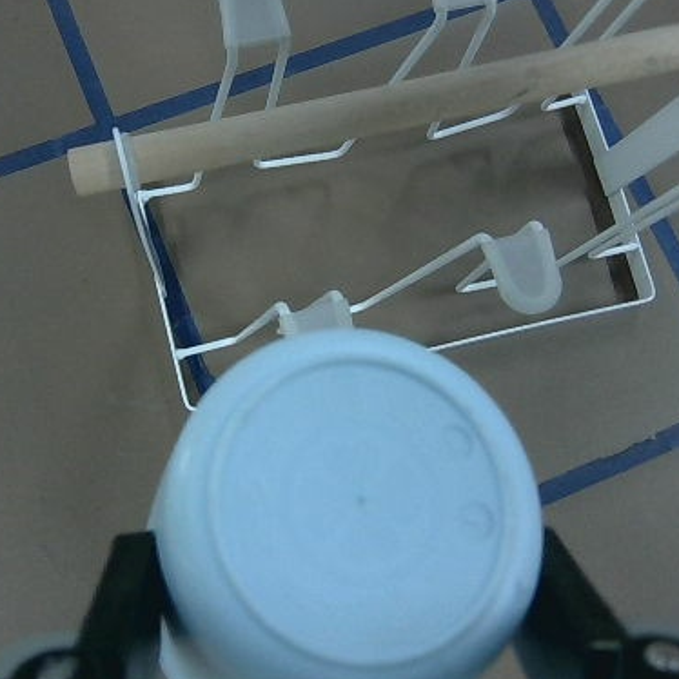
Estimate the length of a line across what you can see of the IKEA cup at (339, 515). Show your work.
True size ≈ 6.4 cm
Edge pixels: (151, 515), (541, 515)
Size in pixels = 541 − 151 = 390 px
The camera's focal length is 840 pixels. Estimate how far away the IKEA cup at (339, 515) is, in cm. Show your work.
Distance from the camera = focal length × true size ÷ size in pixels = 840 × 6.4 ÷ 390 = 13.8 cm
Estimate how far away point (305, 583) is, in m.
0.127
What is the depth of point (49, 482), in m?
0.380
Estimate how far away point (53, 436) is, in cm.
38.5
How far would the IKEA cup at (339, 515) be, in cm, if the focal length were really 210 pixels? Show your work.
Distance from the camera = focal length × true size ÷ size in pixels = 210 × 6.4 ÷ 390 = 3.4 cm
